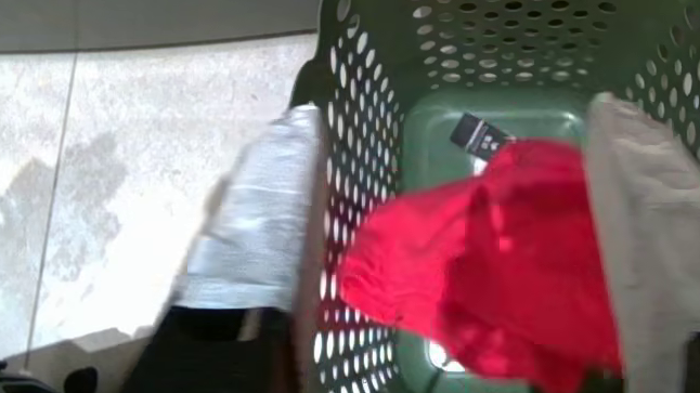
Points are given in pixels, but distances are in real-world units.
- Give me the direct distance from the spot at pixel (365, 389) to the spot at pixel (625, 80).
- 344 mm.
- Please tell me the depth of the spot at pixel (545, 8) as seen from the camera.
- 541 mm.
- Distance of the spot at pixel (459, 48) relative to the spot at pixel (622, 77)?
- 147 mm.
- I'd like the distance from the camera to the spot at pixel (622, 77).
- 601 mm.
